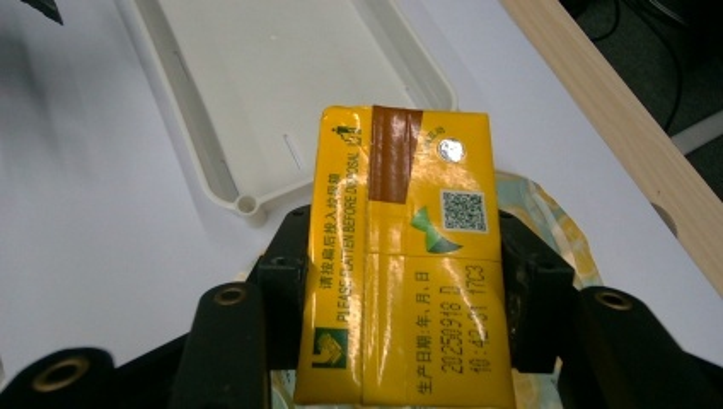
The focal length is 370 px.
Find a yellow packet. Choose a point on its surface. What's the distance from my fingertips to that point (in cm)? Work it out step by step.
Where the fingertips would meet: at (390, 226), depth ≈ 11.2 cm
Yellow packet: at (404, 336), depth ≈ 7.3 cm
Ahead = object depth − fingertip depth = 7.3 − 11.2 = -3.9 cm
Right of the fingertips ≈ 0.0 cm
Down from the fingertips ≈ 1.9 cm
Straight-line distance = √(ahead² + right² + down²) = √((-3.9)² + 0.0² + 1.9²) = 4.3 cm
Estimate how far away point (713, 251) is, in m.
0.339
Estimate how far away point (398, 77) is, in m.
0.344
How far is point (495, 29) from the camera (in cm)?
37.8
